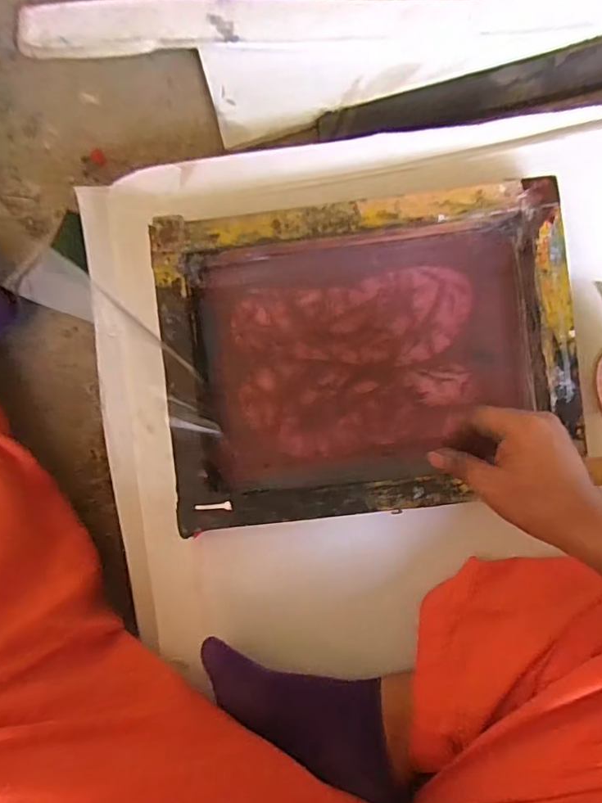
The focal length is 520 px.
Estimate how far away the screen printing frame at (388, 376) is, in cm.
52.4
